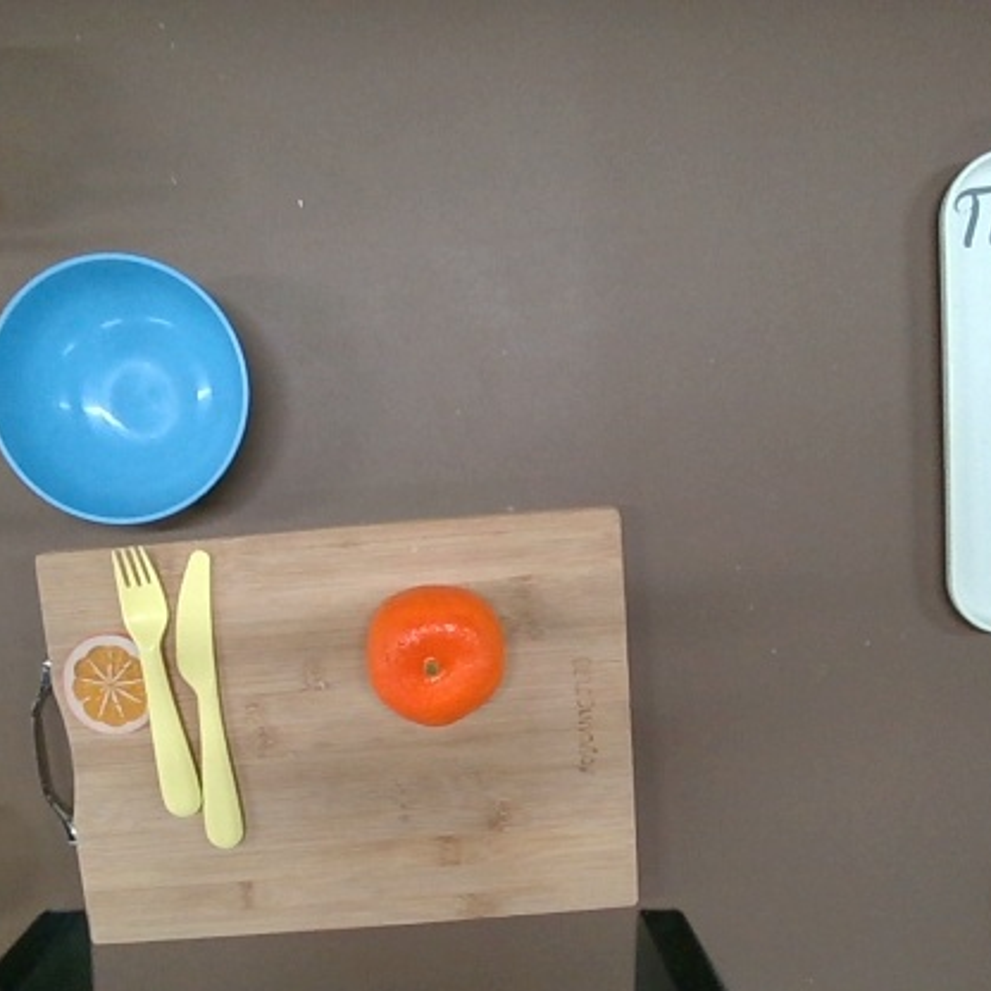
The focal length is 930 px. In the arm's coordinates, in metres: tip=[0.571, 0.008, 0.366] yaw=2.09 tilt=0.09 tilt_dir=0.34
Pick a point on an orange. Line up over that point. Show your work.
Orange: pixel (434, 649)
Going straight down, the gripper lands at: (415, 588)
Gap right in the picture ~ 0.010 m
Gap up in the picture ~ -0.027 m
Picture right, in the arm's axes = (cos(yaw), sin(yaw)) = (cos(2.09), sin(2.09)) = (-0.496, 0.868)
Picture up, in the arm's axes = (-sin(yaw), cos(yaw)) = (-0.868, -0.496)
Move = gap right * picture right + gap up * picture up = 0.010 * (-0.496, 0.868) + (-0.027) * (-0.868, -0.496) = (0.018, 0.022) m
Target = tip + move = (0.571, 0.008) + (0.018, 0.022) = (0.589, 0.030) m
Length of the move = sqrt(0.018**2 + 0.022**2) = 0.028 m
Lined up before the move (within 0.02 m)? 0.028 >= 0.02, so no
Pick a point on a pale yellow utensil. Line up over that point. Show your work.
Pale yellow utensil: pixel (144, 606)
Going straight down, the gripper lands at: (415, 588)
Gap right in the picture ~ -0.153 m
Gap up in the picture ~ -0.012 m
Picture right, in the arm's axes = (cos(yaw), sin(yaw)) = (cos(2.09), sin(2.09)) = (-0.496, 0.868)
Picture up, in the arm's axes = (-sin(yaw), cos(yaw)) = (-0.868, -0.496)
Move = gap right * picture right + gap up * picture up = -0.153 * (-0.496, 0.868) + (-0.012) * (-0.868, -0.496) = (0.086, -0.127) m
Target = tip + move = (0.571, 0.008) + (0.086, -0.127) = (0.657, -0.119) m
Length of the move = sqrt(0.086**2 + (-0.127)**2) = 0.153 m
Lined up before the move (within 0.02 m)? 0.153 >= 0.02, so no
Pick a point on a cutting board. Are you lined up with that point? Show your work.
Cutting board: pixel (387, 820)
Going straight down, the gripper lands at: (415, 588)
Gap right in the picture ~ -0.020 m
Gap up in the picture ~ -0.142 m
Picture right, in the arm's axes = (cos(yaw), sin(yaw)) = (cos(2.09), sin(2.09)) = (-0.496, 0.868)
Picture up, in the arm's axes = (-sin(yaw), cos(yaw)) = (-0.868, -0.496)
Move = gap right * picture right + gap up * picture up = -0.020 * (-0.496, 0.868) + (-0.142) * (-0.868, -0.496) = (0.133, 0.053) m
Target = tip + move = (0.571, 0.008) + (0.133, 0.053) = (0.704, 0.061) m
Length of the move = sqrt(0.133**2 + 0.053**2) = 0.143 m
Lined up (within 0.02 m)? 0.143 >= 0.02, so no
